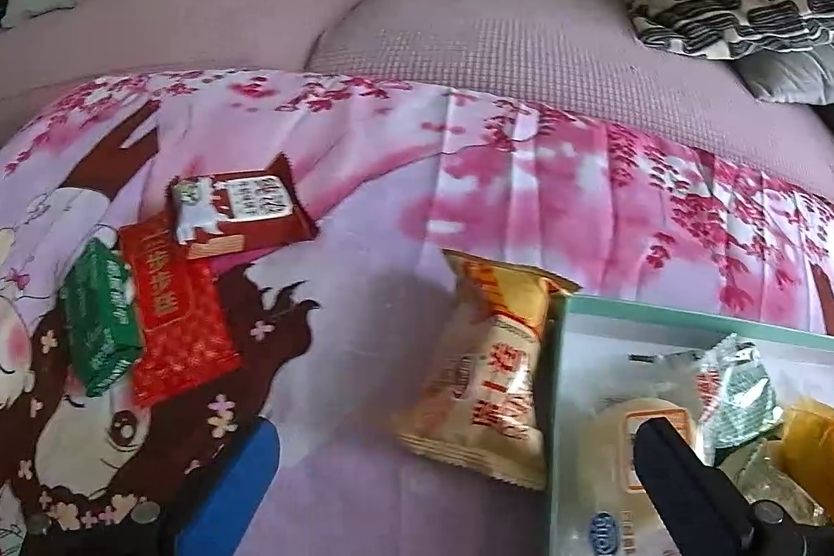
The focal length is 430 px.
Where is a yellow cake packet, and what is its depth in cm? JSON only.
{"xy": [484, 378], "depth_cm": 15.5}
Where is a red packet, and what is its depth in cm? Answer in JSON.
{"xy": [181, 322], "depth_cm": 18.5}
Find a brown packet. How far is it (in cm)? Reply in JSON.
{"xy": [245, 210], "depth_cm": 20.2}
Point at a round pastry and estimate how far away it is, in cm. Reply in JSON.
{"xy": [610, 458], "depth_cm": 14.4}
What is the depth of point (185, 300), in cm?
19.0
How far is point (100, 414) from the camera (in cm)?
15.9
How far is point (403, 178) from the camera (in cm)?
25.8
